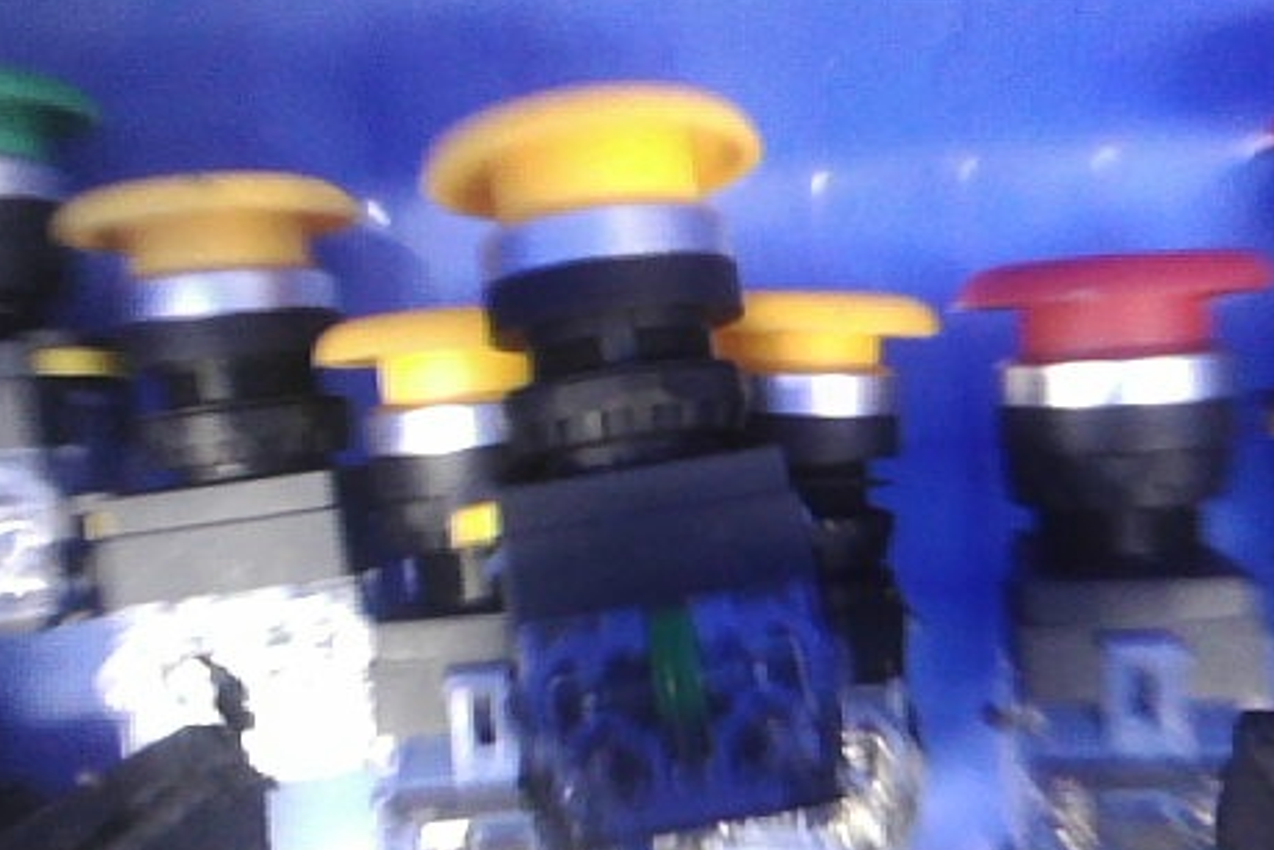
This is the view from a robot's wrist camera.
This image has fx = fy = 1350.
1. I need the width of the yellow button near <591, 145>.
1.2 cm
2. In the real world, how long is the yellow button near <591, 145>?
3.6 cm
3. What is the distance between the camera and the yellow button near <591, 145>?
14.0 cm
